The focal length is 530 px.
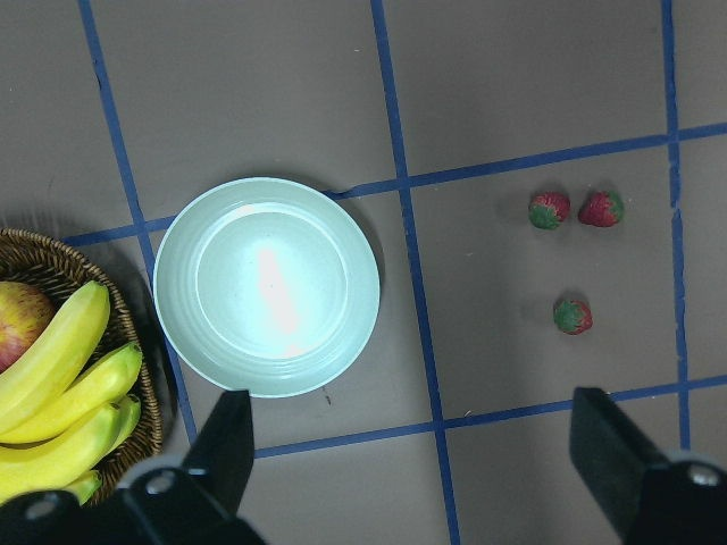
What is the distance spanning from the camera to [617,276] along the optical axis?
19.18 inches

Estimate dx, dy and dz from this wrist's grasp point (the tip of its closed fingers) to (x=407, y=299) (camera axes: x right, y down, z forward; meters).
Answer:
(0.021, -0.012, 0.329)

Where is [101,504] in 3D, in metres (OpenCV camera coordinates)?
(-0.052, 0.045, 0.102)

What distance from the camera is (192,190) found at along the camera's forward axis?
1.529 ft

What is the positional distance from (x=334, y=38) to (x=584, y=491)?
0.491m

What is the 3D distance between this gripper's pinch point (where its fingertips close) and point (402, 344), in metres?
0.340

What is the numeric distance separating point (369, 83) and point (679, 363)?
390mm

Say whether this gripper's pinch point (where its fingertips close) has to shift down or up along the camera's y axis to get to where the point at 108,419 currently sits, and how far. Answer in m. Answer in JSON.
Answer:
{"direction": "down", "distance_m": 0.083}

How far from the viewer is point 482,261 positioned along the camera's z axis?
48.2 cm

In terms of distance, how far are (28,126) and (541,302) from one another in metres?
0.477

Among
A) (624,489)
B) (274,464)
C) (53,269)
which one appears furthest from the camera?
(274,464)

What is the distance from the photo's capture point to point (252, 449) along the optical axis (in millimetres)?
147

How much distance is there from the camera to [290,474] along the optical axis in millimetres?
525

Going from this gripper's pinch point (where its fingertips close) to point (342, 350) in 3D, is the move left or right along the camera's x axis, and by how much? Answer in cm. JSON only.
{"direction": "left", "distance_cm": 3.8}

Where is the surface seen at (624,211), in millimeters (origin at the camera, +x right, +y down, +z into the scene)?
(214, -50, 451)

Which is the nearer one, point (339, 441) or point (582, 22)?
point (582, 22)

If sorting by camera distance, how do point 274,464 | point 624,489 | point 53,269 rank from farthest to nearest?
point 274,464 > point 53,269 > point 624,489

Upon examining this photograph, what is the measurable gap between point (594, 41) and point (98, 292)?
1.510 feet

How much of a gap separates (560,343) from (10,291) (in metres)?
0.478

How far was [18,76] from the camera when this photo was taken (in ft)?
1.459

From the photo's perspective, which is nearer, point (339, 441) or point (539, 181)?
point (539, 181)

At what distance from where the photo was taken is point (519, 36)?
0.443m

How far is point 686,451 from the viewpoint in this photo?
0.526 metres

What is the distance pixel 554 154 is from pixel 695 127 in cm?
12.4

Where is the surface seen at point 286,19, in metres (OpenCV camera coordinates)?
(-0.071, -0.207, 0.438)

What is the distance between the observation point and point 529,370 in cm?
50.5

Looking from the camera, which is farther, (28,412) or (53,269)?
(53,269)
